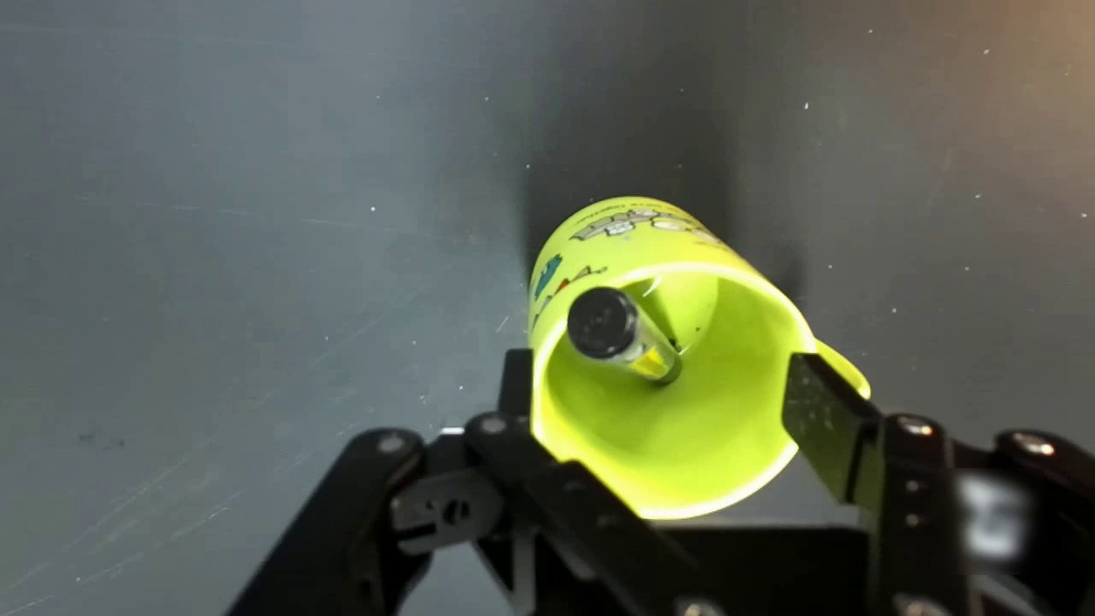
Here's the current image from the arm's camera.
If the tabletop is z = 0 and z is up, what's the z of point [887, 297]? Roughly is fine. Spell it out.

zero centimetres

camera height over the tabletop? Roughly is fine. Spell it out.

twenty-six centimetres

